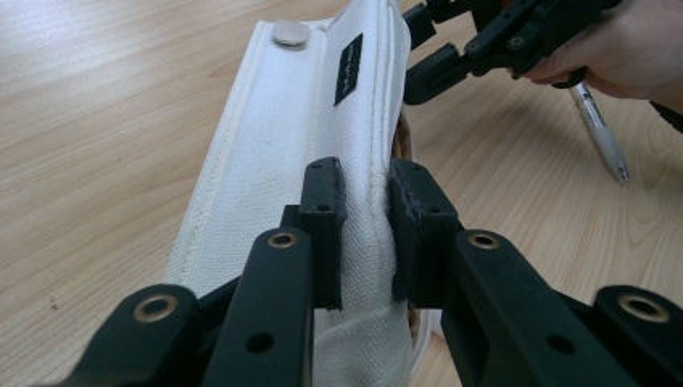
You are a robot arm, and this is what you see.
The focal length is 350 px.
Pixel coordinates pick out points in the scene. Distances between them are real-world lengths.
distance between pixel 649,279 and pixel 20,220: 356 millimetres
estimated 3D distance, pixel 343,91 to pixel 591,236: 196 millimetres
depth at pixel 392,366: 98 millimetres
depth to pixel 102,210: 172 millimetres
